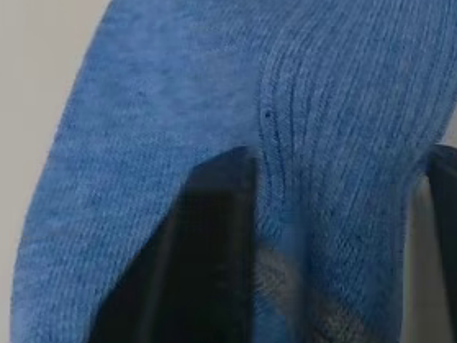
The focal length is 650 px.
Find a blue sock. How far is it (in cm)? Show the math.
Pixel: (294, 15)
Endpoints: (107, 13), (446, 121)
Apparent size = sqrt((446 - 107)^2 + (121 - 13)^2) = 356 px
True size ≈ 6.5 cm
Depth = focal length * true size / apparent size = 650 * 6.5 / 356 = 11.9 cm
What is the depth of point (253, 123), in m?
0.103
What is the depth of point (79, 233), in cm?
10.2
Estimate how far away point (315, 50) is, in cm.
10.8
